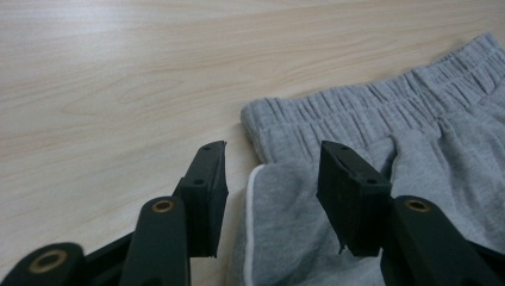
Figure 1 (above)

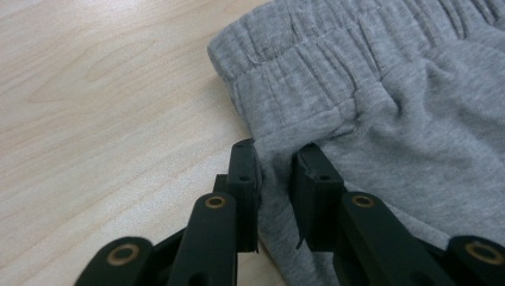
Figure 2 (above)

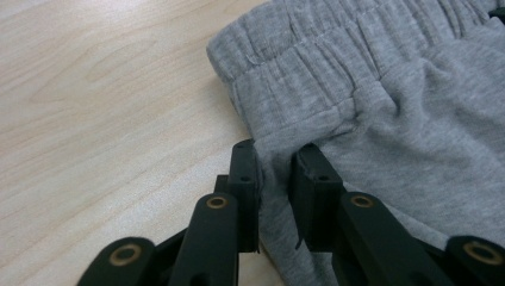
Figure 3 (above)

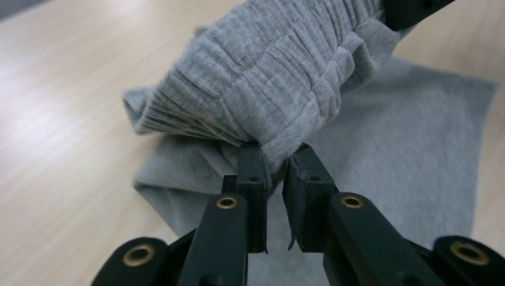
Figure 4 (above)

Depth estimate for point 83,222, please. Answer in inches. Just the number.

6.7

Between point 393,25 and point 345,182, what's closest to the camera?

point 393,25

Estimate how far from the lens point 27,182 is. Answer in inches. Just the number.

7.4

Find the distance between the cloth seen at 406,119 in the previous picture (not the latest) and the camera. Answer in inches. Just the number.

3.2

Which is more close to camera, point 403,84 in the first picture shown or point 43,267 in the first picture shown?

point 43,267 in the first picture shown

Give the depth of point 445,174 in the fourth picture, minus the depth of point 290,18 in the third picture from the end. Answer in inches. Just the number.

3.9

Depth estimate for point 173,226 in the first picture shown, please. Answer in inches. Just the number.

2.4

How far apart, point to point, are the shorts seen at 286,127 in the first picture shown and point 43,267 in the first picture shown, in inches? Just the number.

4.0

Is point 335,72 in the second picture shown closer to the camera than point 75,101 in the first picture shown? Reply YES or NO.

YES.

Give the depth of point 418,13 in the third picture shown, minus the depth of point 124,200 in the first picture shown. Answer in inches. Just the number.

-1.1

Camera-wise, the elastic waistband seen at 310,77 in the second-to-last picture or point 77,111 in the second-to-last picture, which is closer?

elastic waistband seen at 310,77 in the second-to-last picture

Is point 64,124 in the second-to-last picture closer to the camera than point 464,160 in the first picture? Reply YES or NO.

YES.

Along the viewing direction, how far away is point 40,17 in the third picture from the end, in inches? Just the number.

5.1

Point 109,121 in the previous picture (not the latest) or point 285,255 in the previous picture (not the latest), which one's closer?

point 285,255 in the previous picture (not the latest)

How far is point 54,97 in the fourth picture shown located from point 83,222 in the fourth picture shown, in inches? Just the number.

5.5

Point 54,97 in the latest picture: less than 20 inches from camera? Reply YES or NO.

YES.

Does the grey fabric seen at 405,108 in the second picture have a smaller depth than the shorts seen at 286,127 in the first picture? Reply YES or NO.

YES.

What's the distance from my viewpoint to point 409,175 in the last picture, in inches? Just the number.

7.3

